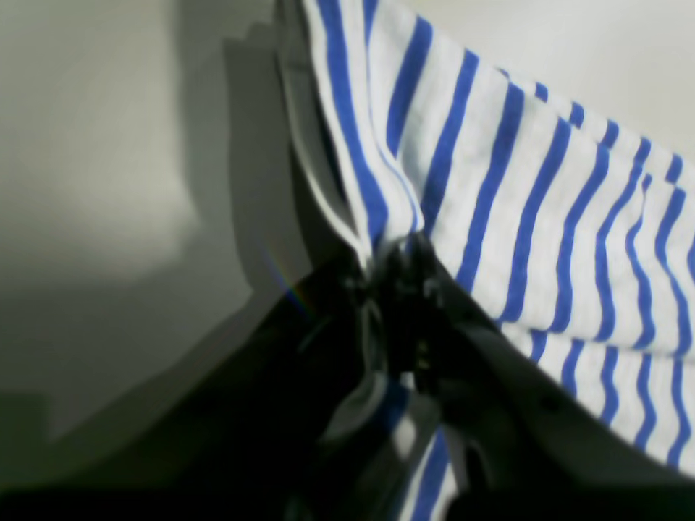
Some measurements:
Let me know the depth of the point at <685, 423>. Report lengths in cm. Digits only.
15.4
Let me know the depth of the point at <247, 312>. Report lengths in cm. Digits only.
11.8
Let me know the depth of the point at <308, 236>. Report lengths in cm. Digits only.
12.1
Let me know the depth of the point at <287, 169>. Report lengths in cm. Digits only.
12.0
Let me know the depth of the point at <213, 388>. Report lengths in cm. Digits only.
6.6
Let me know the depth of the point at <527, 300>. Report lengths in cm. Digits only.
13.1
